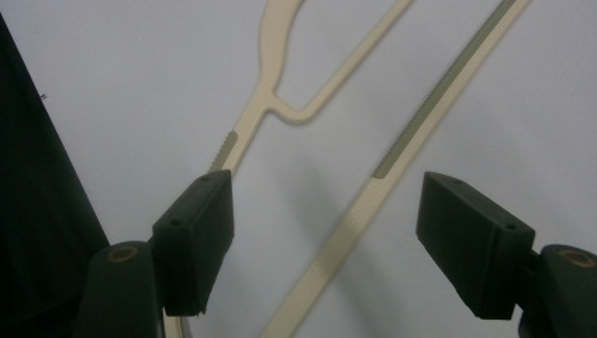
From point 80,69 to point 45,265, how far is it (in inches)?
4.25

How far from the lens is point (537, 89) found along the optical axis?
17.6 cm

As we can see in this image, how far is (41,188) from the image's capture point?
0.531 feet

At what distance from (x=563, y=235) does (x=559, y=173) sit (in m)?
0.033

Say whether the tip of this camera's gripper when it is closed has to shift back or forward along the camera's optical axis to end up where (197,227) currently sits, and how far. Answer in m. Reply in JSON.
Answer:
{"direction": "back", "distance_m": 0.042}

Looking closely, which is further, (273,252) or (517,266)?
(273,252)

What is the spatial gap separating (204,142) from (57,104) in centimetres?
8.7

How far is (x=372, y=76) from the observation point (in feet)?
0.577

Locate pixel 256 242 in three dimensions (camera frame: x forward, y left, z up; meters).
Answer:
(0.155, 0.021, -0.038)

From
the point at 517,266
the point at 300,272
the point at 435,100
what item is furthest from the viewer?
the point at 435,100

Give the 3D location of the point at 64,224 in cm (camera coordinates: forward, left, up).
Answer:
(15.8, 12.2, -2.9)

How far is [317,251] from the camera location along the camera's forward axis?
6.10 inches

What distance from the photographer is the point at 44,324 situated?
14.8 cm

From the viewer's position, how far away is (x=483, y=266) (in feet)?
0.232

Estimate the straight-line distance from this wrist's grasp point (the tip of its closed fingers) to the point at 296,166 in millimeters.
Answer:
53

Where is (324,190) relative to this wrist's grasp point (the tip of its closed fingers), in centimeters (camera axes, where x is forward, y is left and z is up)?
(4.9, -0.5, -0.5)

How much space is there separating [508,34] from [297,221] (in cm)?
16.9

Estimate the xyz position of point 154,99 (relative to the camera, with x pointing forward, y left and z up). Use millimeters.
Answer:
(171, 81, 39)

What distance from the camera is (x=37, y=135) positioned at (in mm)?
167

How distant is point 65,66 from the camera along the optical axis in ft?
0.573

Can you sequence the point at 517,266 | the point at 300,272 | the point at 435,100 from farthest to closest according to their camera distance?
the point at 435,100 → the point at 300,272 → the point at 517,266

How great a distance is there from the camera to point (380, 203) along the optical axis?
0.160 metres

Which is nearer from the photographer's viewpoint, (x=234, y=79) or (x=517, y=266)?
(x=517, y=266)

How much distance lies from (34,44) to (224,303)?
18.4 centimetres

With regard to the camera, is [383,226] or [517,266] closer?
[517,266]

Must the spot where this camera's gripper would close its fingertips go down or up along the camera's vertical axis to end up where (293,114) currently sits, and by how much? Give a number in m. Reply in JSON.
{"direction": "up", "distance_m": 0.036}
